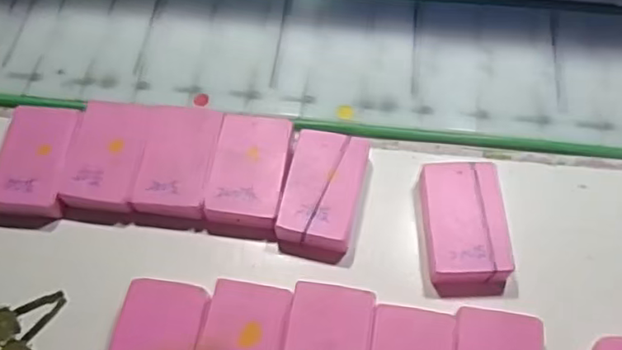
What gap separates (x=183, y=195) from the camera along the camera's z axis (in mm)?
362

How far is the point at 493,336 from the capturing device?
0.318 m

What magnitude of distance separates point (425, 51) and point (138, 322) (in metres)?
0.258

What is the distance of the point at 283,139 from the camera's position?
37.9 centimetres

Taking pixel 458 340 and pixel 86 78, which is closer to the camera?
pixel 458 340

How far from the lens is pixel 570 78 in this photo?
0.407 meters

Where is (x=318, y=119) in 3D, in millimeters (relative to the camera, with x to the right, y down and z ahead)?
(5, -37, 395)

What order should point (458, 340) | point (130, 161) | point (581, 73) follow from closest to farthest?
1. point (458, 340)
2. point (130, 161)
3. point (581, 73)

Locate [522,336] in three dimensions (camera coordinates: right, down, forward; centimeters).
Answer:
(11.1, 8.5, 31.6)

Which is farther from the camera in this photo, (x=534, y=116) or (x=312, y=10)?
(x=312, y=10)

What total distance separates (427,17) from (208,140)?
0.184m

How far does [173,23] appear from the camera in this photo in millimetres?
437

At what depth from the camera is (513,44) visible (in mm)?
423

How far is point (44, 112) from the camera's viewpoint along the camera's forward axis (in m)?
0.392

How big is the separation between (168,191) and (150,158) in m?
0.026

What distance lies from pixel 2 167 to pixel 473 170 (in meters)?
0.289

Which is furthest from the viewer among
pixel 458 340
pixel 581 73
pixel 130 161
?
pixel 581 73

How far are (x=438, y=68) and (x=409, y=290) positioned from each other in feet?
0.516

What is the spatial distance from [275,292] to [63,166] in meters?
0.156

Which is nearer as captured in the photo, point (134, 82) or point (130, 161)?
point (130, 161)

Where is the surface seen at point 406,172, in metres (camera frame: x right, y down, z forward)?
(0.061, -0.001, 0.385)

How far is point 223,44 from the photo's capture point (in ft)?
1.396

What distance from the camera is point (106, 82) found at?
41.5 cm
